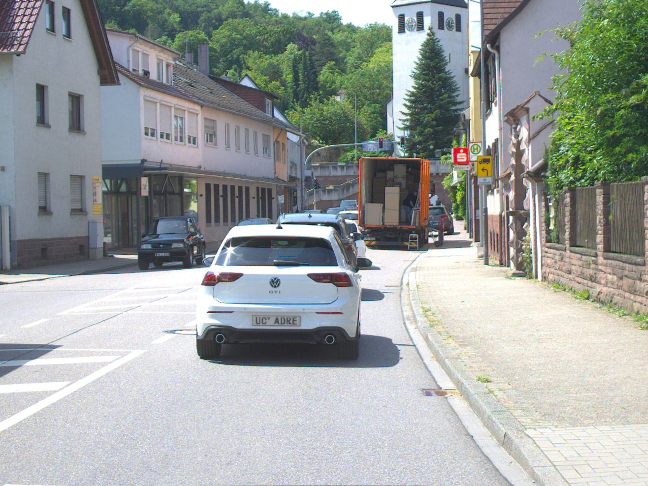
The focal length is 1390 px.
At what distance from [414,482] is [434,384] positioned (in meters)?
4.93

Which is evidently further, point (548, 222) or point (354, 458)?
point (548, 222)

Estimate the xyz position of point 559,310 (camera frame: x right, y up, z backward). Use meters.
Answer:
(3.52, -1.01, -20.78)

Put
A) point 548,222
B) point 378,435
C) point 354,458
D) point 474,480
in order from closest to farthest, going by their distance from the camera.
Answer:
point 474,480 < point 354,458 < point 378,435 < point 548,222

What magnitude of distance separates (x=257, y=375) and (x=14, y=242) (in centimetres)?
3091

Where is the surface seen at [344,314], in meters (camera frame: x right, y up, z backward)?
(0.21, -0.73, -14.30)

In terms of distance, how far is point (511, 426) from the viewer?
9.65 metres

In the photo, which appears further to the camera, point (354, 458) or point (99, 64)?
point (99, 64)

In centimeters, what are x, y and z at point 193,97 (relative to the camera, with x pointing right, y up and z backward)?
(-597, 658, -6329)

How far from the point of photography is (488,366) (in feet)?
44.5

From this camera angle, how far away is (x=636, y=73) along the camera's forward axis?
21.2 meters

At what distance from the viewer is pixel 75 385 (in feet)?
40.8

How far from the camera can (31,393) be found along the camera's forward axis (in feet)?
38.9

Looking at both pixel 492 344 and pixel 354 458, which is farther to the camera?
pixel 492 344

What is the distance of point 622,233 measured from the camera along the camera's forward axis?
20.8 m

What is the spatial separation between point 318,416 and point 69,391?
8.23 feet

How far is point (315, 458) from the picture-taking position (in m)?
8.77

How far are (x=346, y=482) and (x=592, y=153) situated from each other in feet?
56.6

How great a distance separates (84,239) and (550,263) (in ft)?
77.9

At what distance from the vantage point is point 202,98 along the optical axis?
64.3 m

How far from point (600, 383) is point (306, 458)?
4137 mm

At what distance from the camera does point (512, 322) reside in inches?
737

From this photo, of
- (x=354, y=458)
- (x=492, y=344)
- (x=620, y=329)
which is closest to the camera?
(x=354, y=458)
